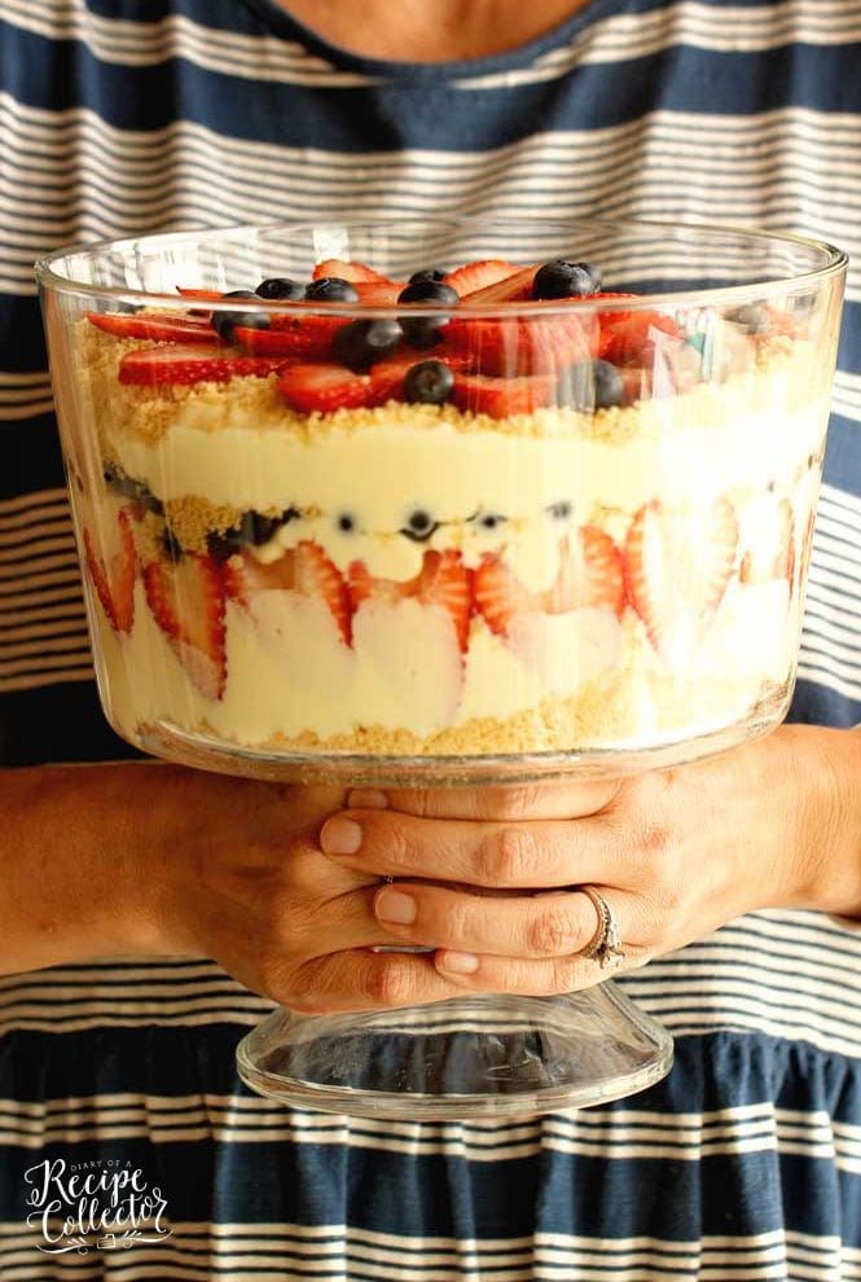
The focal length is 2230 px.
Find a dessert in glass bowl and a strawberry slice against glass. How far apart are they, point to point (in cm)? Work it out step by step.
Dessert in glass bowl: pixel (447, 517), depth ≈ 54.3 cm
Strawberry slice against glass: pixel (192, 365), depth ≈ 55.0 cm
Offset in the image plane ≈ 7.3 cm
Depth offset = 55.0 - 54.3 = 0.7 cm
Distance = √(offset in the image plane² + depth offset²) = √(7.3² + 0.7²) = 7.3 cm
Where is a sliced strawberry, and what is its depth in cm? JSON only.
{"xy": [679, 573], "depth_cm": 56.4}
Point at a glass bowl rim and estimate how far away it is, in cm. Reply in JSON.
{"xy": [435, 310], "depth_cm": 53.2}
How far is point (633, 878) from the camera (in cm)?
66.6
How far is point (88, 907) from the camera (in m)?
0.76
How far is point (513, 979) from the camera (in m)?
0.65
